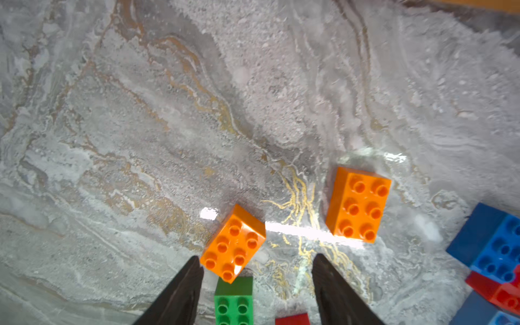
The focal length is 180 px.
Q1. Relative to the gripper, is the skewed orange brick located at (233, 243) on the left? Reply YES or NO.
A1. YES

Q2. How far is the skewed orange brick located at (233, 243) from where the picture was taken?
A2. 0.140 meters

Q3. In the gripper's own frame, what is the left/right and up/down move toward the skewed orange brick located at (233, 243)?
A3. 0.019 meters to the left, then 0.029 meters down

